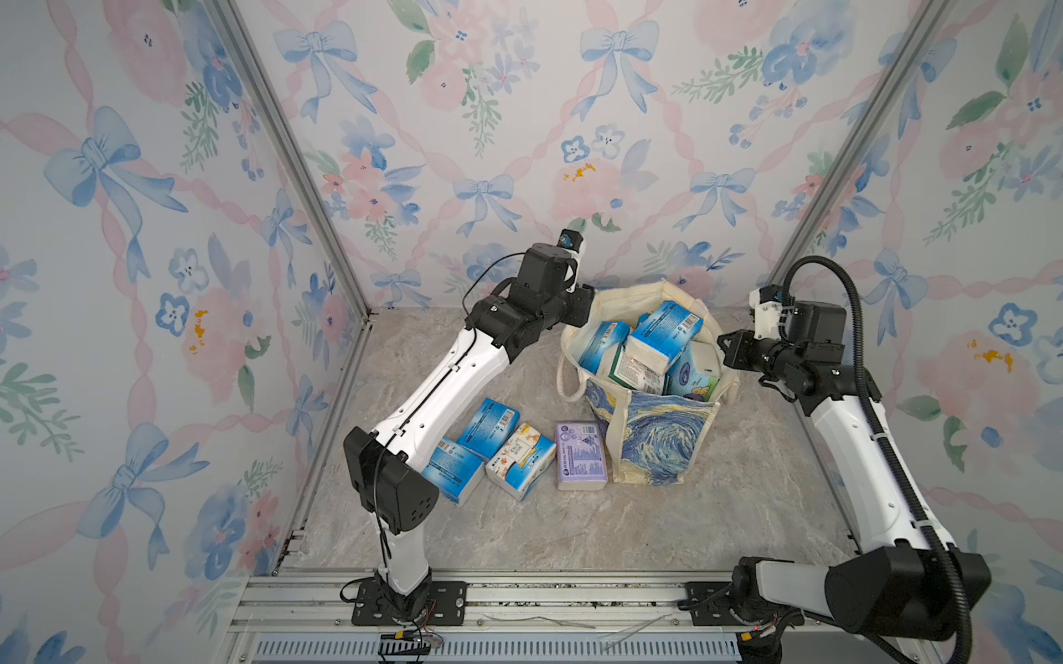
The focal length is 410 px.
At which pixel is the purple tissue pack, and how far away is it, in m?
(579, 440), 0.911 m
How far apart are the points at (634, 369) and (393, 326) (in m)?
0.72
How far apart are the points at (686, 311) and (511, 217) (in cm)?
49.5
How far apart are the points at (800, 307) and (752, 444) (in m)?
0.48
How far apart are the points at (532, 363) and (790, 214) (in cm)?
75.0
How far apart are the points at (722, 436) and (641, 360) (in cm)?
33.0
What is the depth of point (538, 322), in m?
0.56
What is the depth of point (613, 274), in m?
1.18
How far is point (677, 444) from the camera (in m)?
0.81
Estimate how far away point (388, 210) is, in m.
1.02
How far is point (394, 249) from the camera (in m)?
1.11
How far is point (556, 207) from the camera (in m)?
1.02
